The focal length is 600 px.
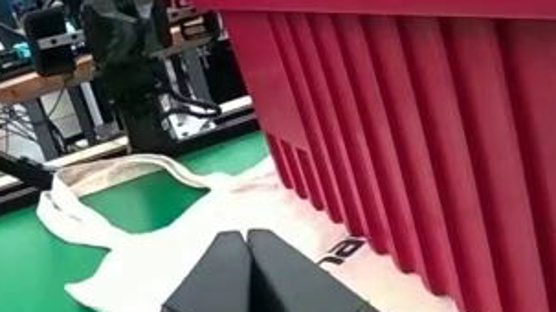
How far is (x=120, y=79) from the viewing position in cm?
68.1

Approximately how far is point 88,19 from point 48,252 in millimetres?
225

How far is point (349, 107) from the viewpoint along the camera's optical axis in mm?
356

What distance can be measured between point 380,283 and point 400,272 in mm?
16

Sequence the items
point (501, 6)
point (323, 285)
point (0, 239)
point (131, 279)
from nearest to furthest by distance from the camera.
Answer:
point (323, 285), point (501, 6), point (131, 279), point (0, 239)

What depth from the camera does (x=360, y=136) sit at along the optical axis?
1.180 ft

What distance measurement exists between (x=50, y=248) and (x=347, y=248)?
29.7cm

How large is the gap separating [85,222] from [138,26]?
198 millimetres

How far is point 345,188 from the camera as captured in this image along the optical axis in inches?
16.62

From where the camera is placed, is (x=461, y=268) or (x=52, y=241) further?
(x=52, y=241)

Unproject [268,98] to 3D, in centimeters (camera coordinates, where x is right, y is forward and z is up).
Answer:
(-0.9, 47.3, 4.5)

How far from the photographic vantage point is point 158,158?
2.178 feet

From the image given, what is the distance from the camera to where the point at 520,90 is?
22.9 cm

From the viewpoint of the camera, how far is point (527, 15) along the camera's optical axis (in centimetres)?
19.6

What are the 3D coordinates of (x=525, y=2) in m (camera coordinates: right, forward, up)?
(0.074, 0.195, 0.046)

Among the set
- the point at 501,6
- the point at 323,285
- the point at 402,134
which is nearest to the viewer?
the point at 323,285

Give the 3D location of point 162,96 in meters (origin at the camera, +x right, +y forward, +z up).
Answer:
(-0.140, 0.707, 0.072)

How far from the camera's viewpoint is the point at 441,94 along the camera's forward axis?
276 millimetres

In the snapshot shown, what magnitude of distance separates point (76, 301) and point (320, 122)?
239 mm

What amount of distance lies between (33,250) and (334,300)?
1.790 ft

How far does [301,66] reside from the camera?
388mm

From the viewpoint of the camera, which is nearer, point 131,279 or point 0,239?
point 131,279

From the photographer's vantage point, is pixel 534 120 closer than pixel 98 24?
Yes
